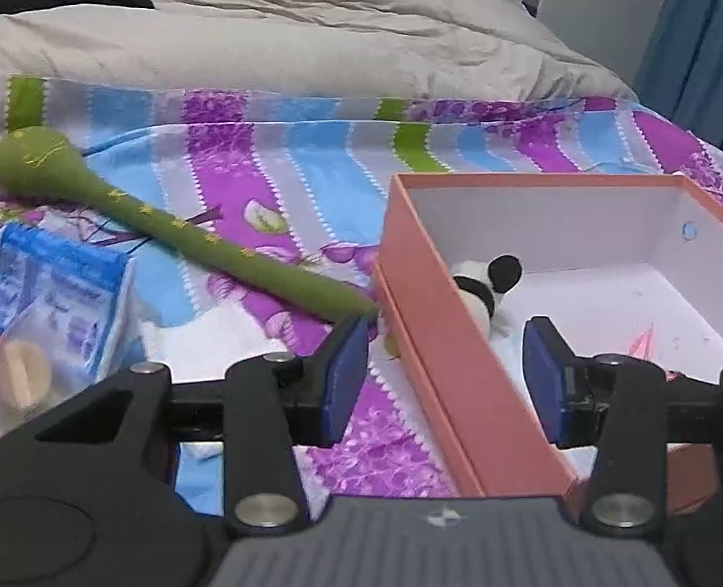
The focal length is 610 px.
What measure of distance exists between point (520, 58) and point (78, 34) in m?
0.70

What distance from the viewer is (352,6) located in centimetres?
100.1

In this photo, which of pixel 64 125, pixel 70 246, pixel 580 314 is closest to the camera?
pixel 70 246

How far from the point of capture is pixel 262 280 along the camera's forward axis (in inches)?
20.48

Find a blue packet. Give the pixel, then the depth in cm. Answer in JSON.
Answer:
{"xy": [52, 289], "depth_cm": 40.8}

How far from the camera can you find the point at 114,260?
15.77 inches

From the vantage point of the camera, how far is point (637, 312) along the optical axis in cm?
57.5

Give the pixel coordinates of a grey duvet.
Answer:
(287,23)

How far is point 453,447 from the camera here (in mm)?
400

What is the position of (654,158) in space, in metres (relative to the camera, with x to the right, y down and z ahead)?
(0.450, -0.199, 0.837)

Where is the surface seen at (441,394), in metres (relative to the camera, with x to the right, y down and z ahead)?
(0.055, 0.071, 0.420)

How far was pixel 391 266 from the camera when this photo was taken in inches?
20.06

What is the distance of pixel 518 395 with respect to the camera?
0.31 metres

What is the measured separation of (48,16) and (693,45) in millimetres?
2410

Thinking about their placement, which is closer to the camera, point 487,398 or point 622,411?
point 622,411

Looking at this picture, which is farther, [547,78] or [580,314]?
[547,78]

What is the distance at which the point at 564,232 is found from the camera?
0.58 metres

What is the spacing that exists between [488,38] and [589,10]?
134.1 cm

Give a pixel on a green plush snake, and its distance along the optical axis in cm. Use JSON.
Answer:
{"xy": [182, 233], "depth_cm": 53.6}

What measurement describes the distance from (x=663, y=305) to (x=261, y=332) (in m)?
0.41
